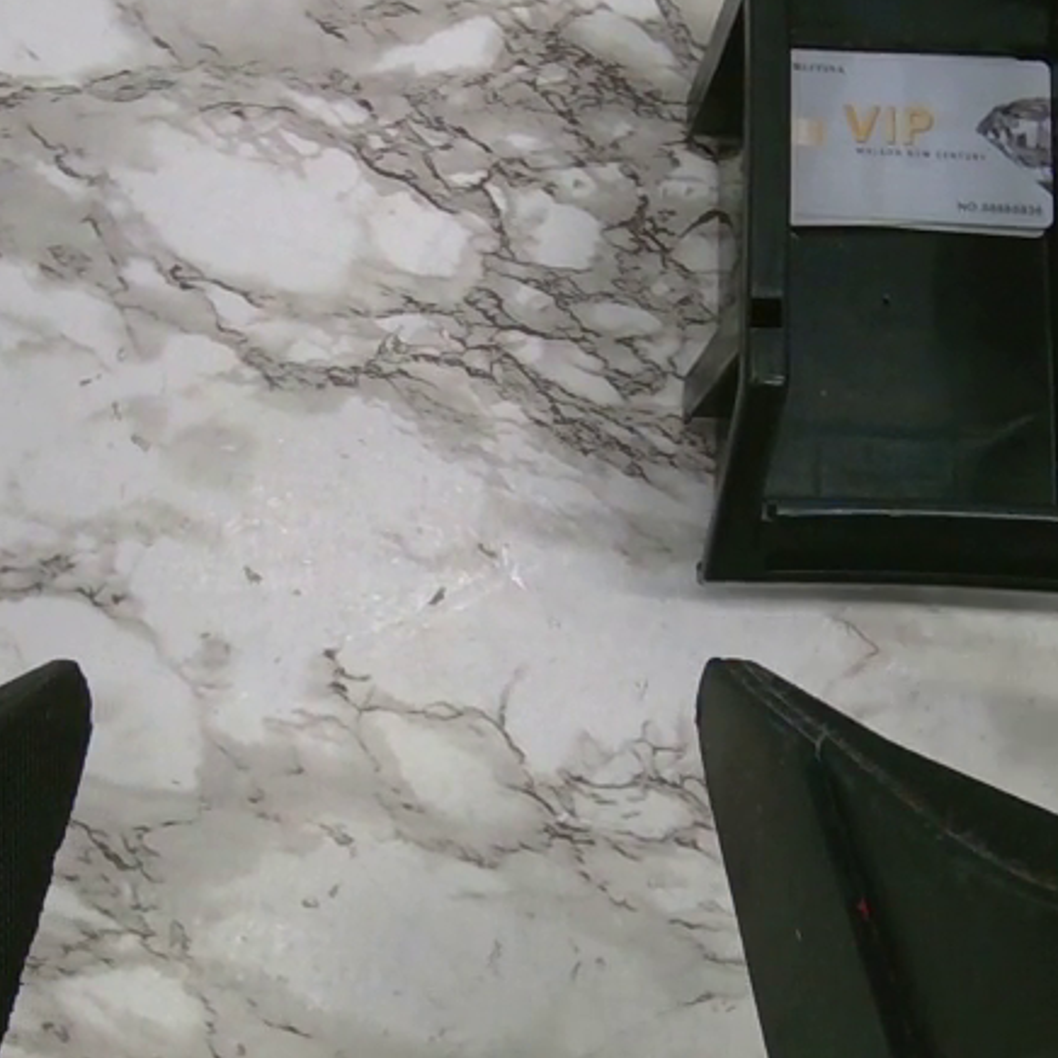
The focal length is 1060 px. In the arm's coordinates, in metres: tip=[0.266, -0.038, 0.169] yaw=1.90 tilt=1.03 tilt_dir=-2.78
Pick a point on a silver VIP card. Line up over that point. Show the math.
Silver VIP card: pixel (916, 124)
Where the gripper would land: (438, 702)
Gap right in the picture ≈ 0.145 m
Gap up in the picture ≈ 0.173 m
Picture right, in the arm's axes = (cos(yaw), sin(yaw)) = (cos(1.90), sin(1.90)) = (-0.323, 0.946)
Picture up, in the arm's axes = (-sin(yaw), cos(yaw)) = (-0.946, -0.323)
Move = gap right * picture right + gap up * picture up = 0.145 * (-0.323, 0.946) + 0.173 * (-0.946, -0.323) = (-0.210, 0.081) m
Target = tip + move = (0.266, -0.038) + (-0.210, 0.081) = (0.056, 0.043) m
Distance to move = sqrt((-0.210)^2 + 0.081^2) = 0.225 m
Already lined up (within 0.02 m)? 0.225 >= 0.02, so no
